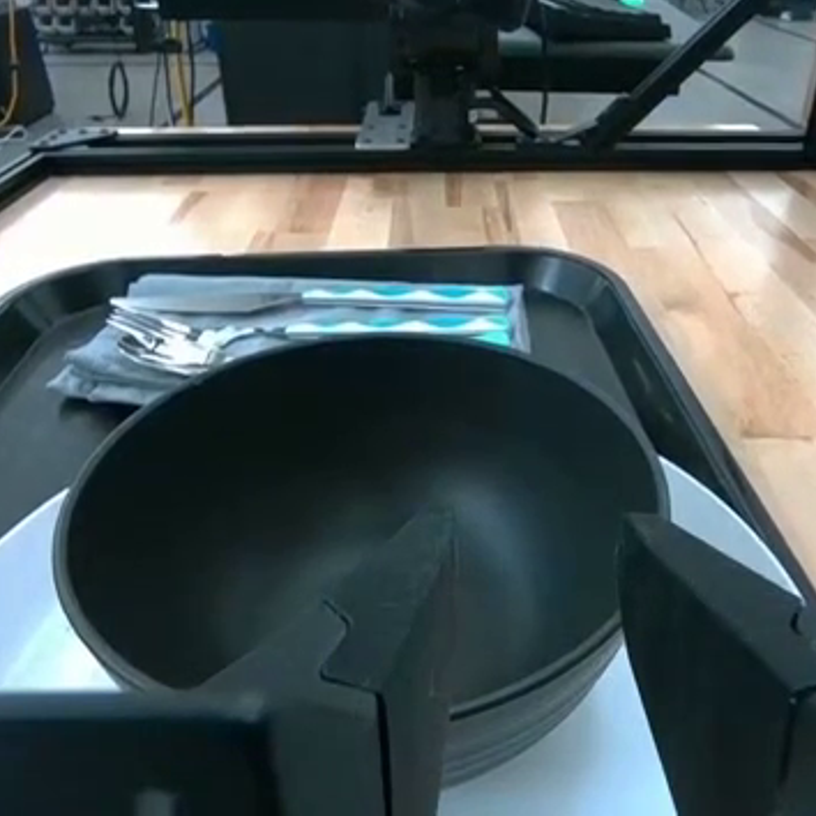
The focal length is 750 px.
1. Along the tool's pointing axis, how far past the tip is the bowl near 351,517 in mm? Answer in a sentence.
In the pointing direction, the distance still to close between the jaws and the bowl near 351,517 is 136 mm.
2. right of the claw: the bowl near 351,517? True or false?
False
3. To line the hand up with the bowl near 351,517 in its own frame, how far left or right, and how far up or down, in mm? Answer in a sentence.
The in-plane displacement from the gripper axis to the bowl near 351,517 amounts to 53 mm to the left and 70 mm down.
